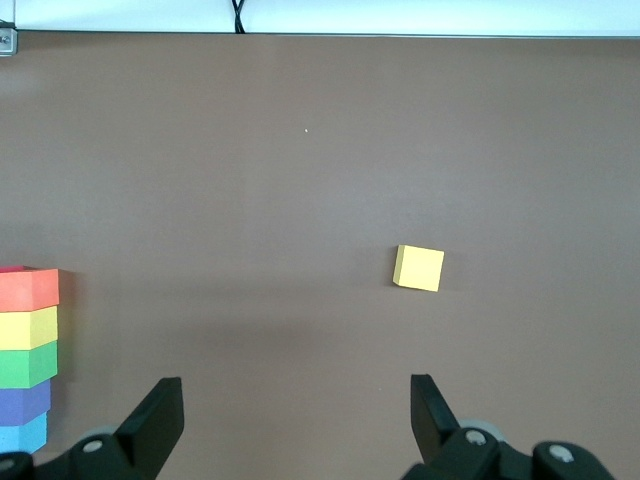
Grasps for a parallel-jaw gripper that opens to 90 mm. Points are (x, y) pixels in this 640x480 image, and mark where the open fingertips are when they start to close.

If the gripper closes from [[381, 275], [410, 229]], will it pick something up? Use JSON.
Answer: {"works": false, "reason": "slips"}

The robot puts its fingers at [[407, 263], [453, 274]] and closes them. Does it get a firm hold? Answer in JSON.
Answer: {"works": false, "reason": "finger_hits_object"}

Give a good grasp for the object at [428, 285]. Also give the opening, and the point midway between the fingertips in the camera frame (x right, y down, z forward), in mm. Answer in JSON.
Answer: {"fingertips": [[388, 264], [444, 270]], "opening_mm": 89, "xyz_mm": [150, 42, 616]}

